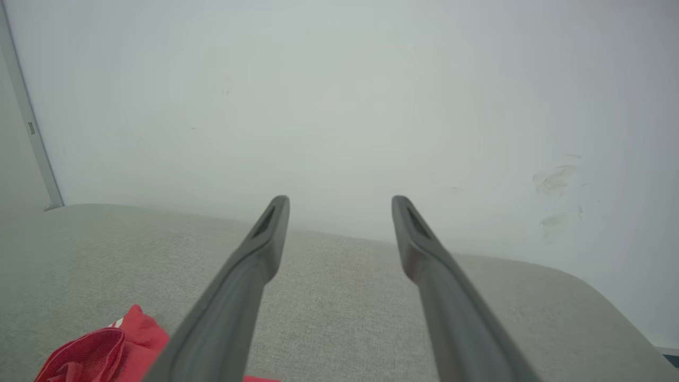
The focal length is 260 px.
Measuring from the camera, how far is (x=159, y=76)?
644mm

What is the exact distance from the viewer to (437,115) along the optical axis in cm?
53.4

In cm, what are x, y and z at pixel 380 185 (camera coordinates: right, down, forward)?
(9.9, -0.6, 60.4)

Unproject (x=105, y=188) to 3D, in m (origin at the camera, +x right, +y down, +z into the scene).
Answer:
(-0.744, 0.000, 0.812)

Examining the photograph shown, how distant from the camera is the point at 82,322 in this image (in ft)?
0.882

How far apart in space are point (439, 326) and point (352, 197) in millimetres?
561

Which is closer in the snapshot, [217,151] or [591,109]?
[591,109]

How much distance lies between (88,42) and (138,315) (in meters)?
0.805

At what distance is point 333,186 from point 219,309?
56.9cm

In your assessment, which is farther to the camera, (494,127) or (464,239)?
(464,239)

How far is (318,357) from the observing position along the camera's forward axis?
24.8 centimetres

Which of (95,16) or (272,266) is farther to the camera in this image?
(95,16)

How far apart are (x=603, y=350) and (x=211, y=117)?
2.633ft

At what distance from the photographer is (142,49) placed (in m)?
0.630

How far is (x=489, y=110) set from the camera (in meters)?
0.510

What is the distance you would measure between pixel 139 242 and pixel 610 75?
88.0 cm

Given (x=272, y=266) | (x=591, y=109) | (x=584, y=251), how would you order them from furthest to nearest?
(x=584, y=251) > (x=591, y=109) > (x=272, y=266)

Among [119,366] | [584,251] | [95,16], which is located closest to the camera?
[119,366]

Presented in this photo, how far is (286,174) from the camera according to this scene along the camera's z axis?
64.6 cm

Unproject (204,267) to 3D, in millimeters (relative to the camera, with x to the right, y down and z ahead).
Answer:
(-189, 113, 366)

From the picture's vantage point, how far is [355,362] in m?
0.246

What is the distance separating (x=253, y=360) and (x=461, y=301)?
0.248 m

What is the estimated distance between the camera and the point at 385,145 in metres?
0.574
